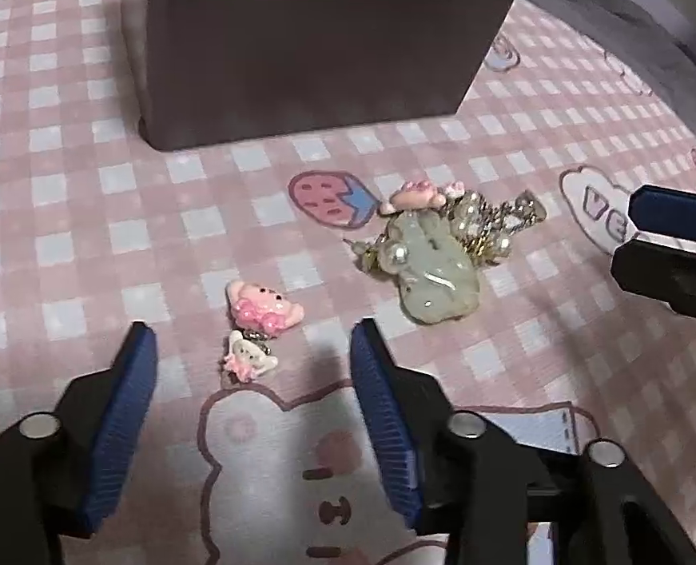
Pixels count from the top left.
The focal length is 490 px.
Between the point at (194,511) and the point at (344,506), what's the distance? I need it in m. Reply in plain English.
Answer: distance from the point at (194,511) to the point at (344,506) is roughly 0.039 m
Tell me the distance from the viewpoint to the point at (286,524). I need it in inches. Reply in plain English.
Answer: Looking through the camera, the point at (286,524) is about 4.6 in away.
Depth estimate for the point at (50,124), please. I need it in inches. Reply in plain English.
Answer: Looking through the camera, the point at (50,124) is about 5.9 in away.
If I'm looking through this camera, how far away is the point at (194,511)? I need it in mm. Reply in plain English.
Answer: Looking through the camera, the point at (194,511) is about 111 mm away.
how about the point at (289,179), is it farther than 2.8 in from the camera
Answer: Yep.
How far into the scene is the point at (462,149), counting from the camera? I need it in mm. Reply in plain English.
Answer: In this image, the depth of the point at (462,149) is roughly 206 mm.
